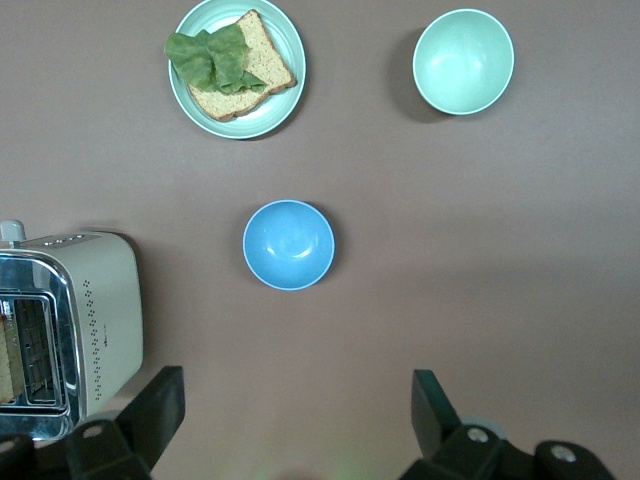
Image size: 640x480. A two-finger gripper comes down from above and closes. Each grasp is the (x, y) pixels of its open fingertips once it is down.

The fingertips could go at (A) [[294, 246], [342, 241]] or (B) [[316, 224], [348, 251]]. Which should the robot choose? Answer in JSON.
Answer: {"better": "A", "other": "slips"}

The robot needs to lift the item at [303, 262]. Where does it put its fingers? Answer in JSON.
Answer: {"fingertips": [[296, 249], [328, 275]]}

